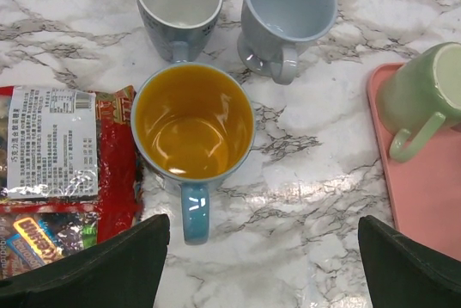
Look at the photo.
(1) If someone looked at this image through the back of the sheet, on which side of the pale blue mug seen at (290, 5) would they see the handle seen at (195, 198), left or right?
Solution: Right.
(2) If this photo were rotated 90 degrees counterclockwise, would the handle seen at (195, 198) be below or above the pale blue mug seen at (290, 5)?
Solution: Below.
